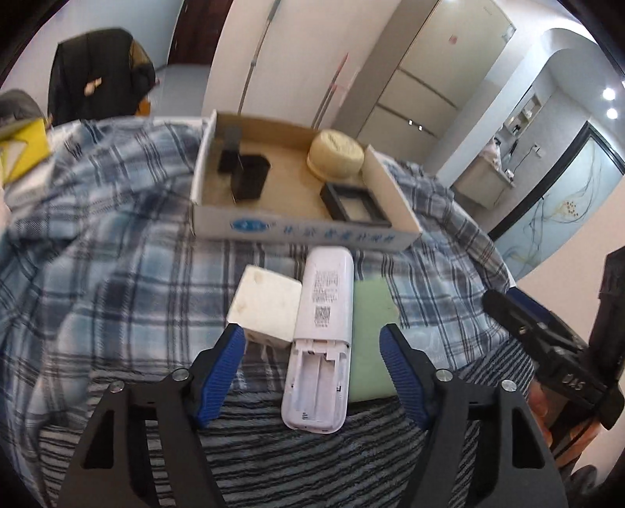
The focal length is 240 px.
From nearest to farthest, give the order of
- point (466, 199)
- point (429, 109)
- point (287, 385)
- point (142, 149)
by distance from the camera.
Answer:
1. point (287, 385)
2. point (142, 149)
3. point (429, 109)
4. point (466, 199)

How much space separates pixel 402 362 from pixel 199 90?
3.082 m

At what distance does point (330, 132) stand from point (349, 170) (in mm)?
64

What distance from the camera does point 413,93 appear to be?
0.973 m

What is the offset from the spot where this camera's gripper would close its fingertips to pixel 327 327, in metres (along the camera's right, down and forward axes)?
(0.010, 0.007, 0.024)

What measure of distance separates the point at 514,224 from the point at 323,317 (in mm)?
2805

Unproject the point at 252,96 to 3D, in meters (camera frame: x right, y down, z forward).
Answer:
(-0.399, -1.108, 1.271)

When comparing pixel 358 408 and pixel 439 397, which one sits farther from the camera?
pixel 358 408

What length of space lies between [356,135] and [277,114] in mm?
602

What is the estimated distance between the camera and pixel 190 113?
5.385 ft

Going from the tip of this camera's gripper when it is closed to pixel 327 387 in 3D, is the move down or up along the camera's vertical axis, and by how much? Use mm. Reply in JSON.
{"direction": "down", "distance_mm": 41}

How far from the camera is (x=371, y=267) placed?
25.0 centimetres

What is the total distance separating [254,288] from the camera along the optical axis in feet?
0.543

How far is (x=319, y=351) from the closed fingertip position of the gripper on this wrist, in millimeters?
28

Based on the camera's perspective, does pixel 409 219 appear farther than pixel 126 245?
Yes

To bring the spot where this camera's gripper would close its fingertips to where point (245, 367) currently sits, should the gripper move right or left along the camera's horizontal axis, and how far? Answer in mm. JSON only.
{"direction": "left", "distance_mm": 46}

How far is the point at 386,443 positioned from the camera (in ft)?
0.390

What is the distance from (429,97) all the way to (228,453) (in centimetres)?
153.2

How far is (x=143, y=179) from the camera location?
186 mm

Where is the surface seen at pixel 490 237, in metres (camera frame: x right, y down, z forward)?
(2.014, -0.305, 2.163)

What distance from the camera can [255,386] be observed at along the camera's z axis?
0.143m

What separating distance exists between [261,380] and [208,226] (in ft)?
0.402

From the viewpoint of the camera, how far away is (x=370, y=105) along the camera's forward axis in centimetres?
109.8

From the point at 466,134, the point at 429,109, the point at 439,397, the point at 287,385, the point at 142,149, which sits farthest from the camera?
the point at 466,134

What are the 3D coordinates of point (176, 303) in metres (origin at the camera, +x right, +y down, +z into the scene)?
(-0.100, 0.029, 0.155)

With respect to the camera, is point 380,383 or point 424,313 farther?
point 424,313

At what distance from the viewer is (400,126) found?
1.158 meters
